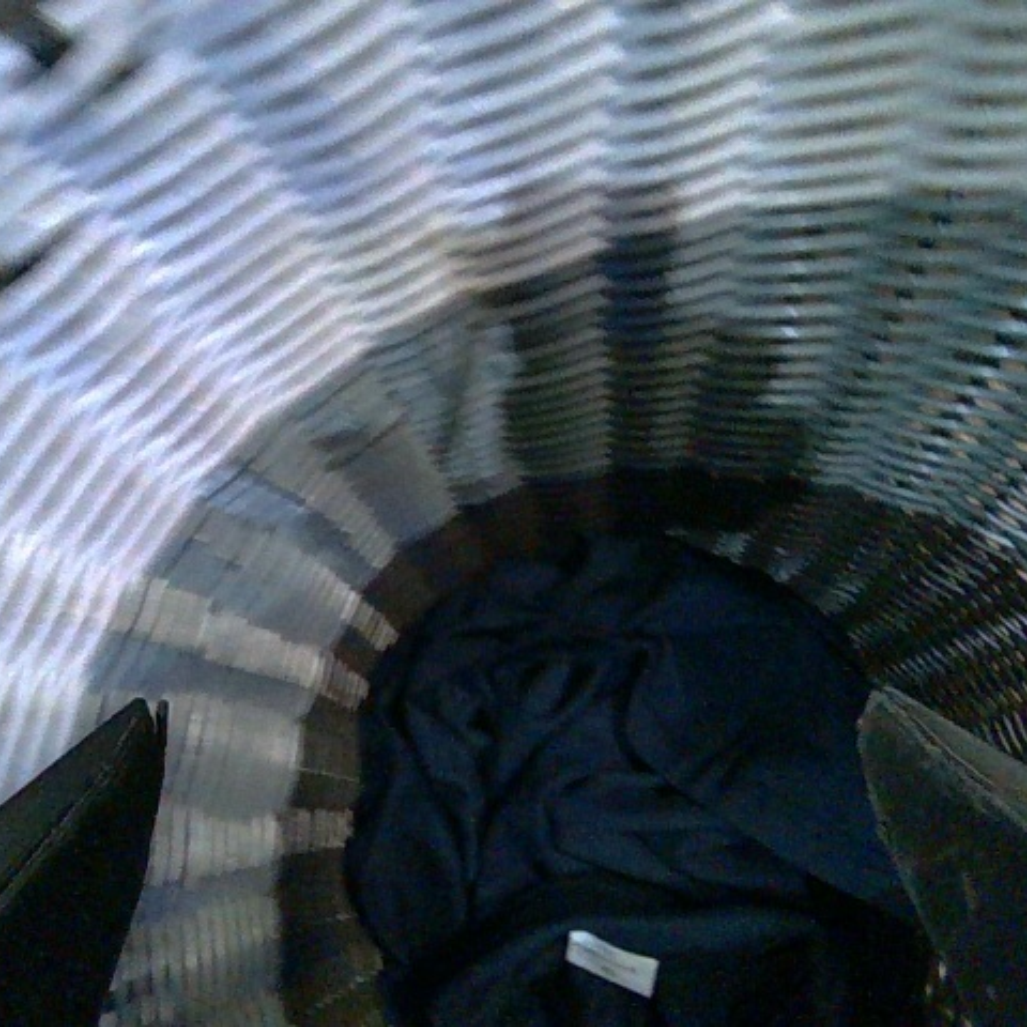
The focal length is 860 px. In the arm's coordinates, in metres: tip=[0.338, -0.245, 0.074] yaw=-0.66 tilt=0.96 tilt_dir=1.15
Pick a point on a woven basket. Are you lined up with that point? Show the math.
Woven basket: pixel (120, 428)
Spot straight below the gripper: (651, 834)
Gap right in the picture ≈ -0.106 m
Gap up in the picture ≈ 0.085 m
Picture right, in the arm's axes = (cos(yaw), sin(yaw)) = (cos(-0.66), sin(-0.66)) = (0.790, -0.613)
Picture up, in the arm's axes = (-sin(yaw), cos(yaw)) = (0.613, 0.790)
Move = gap right × picture right + gap up × picture up = -0.106 × (0.790, -0.613) + 0.085 × (0.613, 0.790) = (-0.032, 0.132) m
New position = tip + move = (0.338, -0.245) + (-0.032, 0.132) = (0.306, -0.113) m
Distance to move = √((-0.032)² + 0.132²) = 0.136 m
Lined up (within 0.02 m)? 0.136 ≥ 0.02, so no
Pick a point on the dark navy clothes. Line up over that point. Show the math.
Dark navy clothes: pixel (632, 794)
Spot straight below the gripper: (651, 834)
Gap right in the picture ≈ -0.007 m
Gap up in the picture ≈ 0.016 m
Picture right, in the arm's axes = (cos(yaw), sin(yaw)) = (cos(-0.66), sin(-0.66)) = (0.790, -0.613)
Picture up, in the arm's axes = (-sin(yaw), cos(yaw)) = (0.613, 0.790)
Move = gap right × picture right + gap up × picture up = -0.007 × (0.790, -0.613) + 0.016 × (0.613, 0.790) = (0.004, 0.017) m
New position = tip + move = (0.338, -0.245) + (0.004, 0.017) = (0.342, -0.228) m
Distance to move = √(0.004² + 0.017²) = 0.017 m
Lined up before the move (within 0.02 m)? 0.017 < 0.02, so yes
